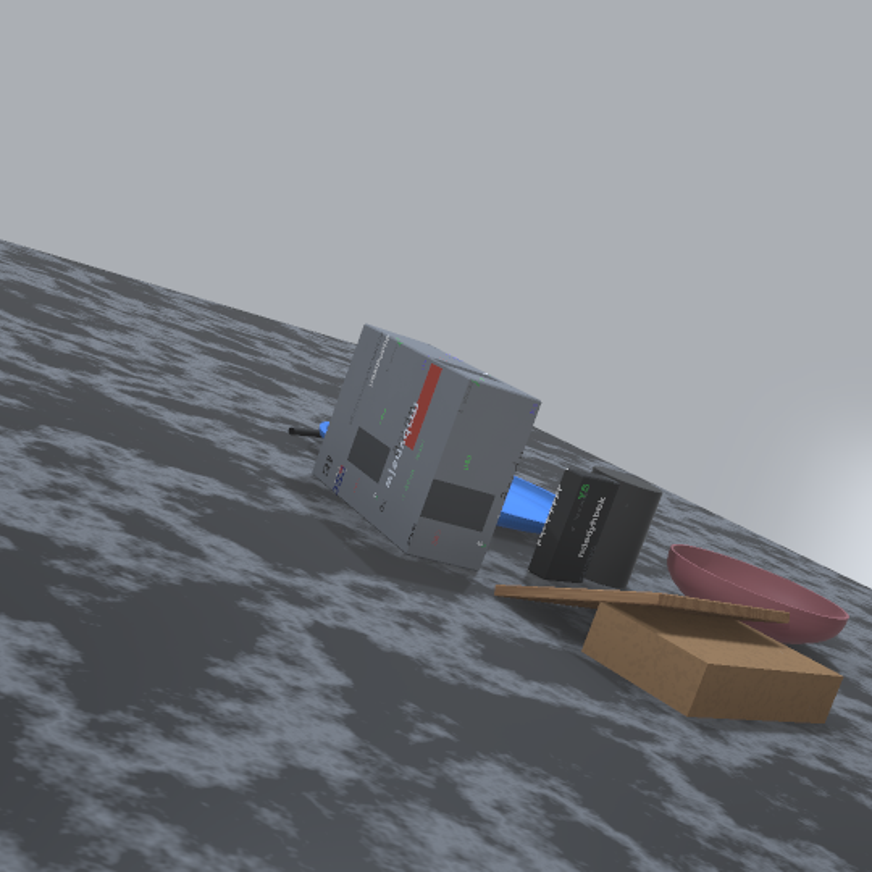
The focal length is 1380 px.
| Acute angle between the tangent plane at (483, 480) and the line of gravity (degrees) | 0 deg |
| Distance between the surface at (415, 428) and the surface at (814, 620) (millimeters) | 234 millimetres |
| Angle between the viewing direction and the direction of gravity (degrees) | 83 deg |
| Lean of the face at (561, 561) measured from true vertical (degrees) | 1 deg |
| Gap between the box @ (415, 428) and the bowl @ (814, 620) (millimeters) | 133 millimetres |
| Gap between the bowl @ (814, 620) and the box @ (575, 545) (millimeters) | 54 millimetres |
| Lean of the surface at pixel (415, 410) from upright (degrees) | 0 deg |
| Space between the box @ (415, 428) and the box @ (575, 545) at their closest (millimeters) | 44 millimetres |
